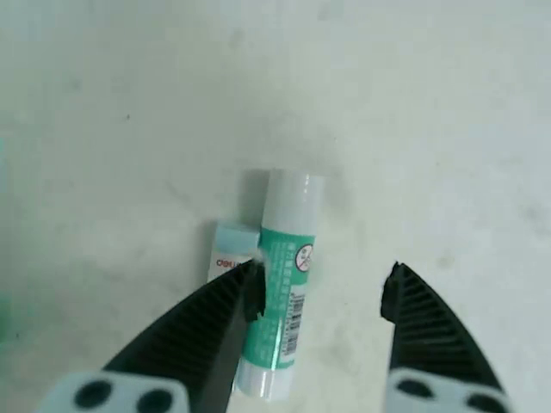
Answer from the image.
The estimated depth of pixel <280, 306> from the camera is 13.5 centimetres.
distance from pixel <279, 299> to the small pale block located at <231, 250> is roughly 2.4 centimetres
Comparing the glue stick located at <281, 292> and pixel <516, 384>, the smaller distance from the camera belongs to the glue stick located at <281, 292>.
